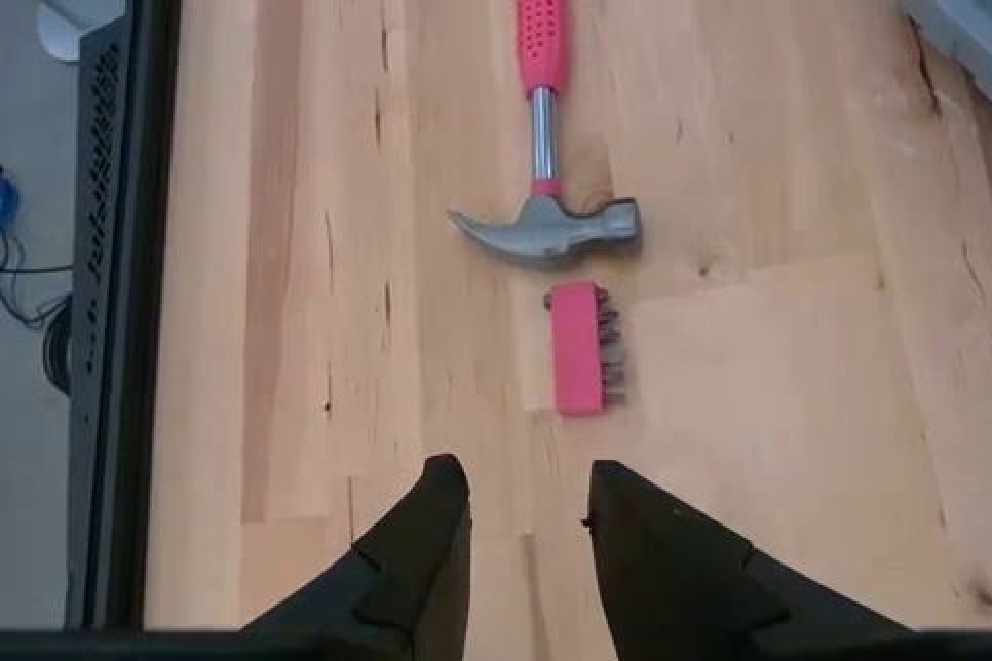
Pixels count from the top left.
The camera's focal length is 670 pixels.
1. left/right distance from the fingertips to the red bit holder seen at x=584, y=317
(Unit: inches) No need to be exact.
right by 1 inch
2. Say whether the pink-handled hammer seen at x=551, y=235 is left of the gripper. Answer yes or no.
no
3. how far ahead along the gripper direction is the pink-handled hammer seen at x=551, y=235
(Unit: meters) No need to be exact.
about 0.16 meters
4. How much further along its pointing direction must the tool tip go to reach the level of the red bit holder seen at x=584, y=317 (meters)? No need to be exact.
about 0.15 meters
